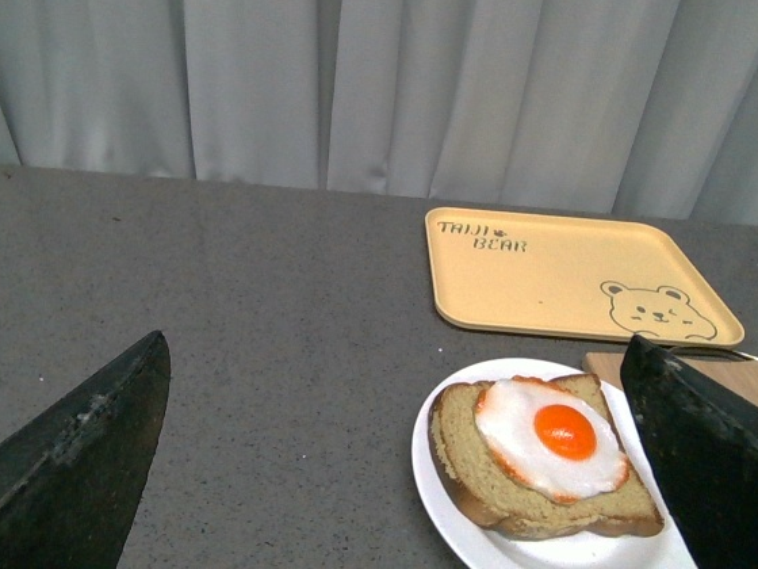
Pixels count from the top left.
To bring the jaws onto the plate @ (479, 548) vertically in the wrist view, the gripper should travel 253 mm down.
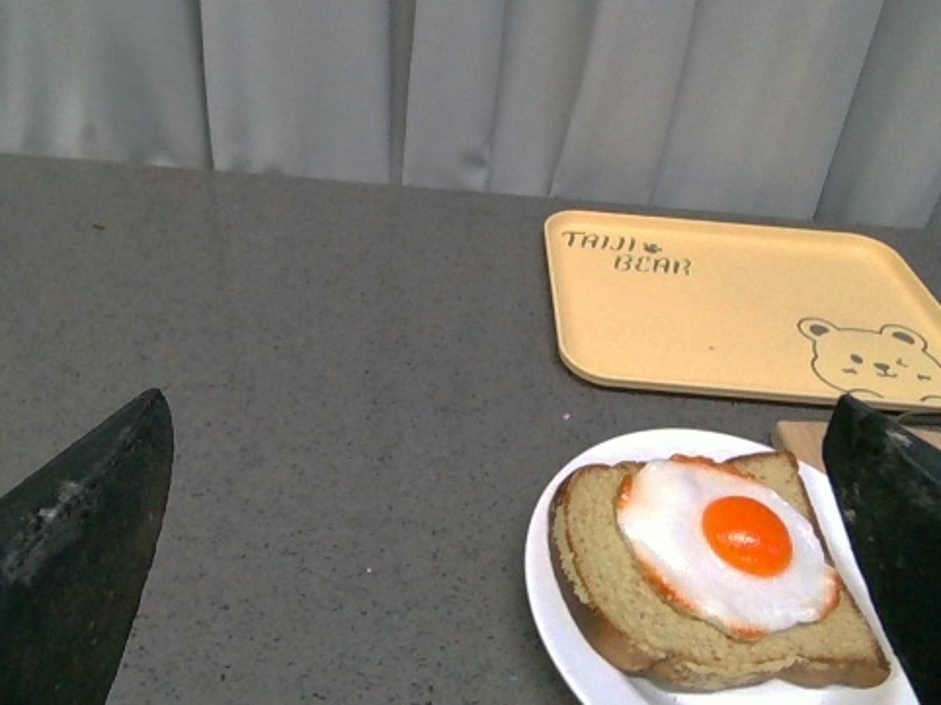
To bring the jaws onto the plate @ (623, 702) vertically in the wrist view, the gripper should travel 252 mm down.
